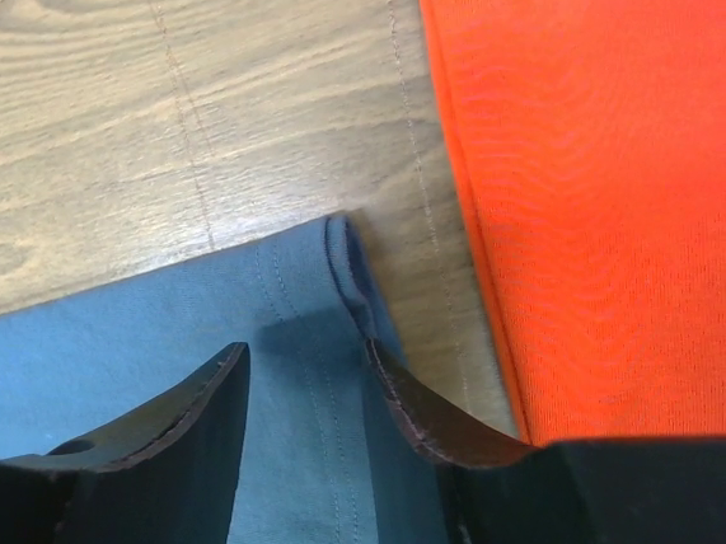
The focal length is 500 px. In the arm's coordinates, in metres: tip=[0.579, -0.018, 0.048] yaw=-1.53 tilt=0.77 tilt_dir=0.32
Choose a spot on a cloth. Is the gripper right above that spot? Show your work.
Cloth: pixel (580, 89)
Spot straight below the gripper: (309, 347)
Offset right in the picture ≈ 0.071 m
Offset up in the picture ≈ 0.069 m
Picture right, in the arm's axes = (cos(yaw), sin(yaw)) = (cos(-1.53), sin(-1.53)) = (0.041, -0.999)
Picture up, in the arm's axes = (-sin(yaw), cos(yaw)) = (0.999, 0.041)
Move = offset right × picture right + offset up × picture up = 0.071 × (0.041, -0.999) + 0.069 × (0.999, 0.041) = (0.072, -0.068) m
Target = tip + move = (0.579, -0.018) + (0.072, -0.068) = (0.651, -0.086) m
Distance to move = √(0.072² + (-0.068)²) = 0.099 m
Lined up (within 0.02 m)? 0.099 ≥ 0.02, so no
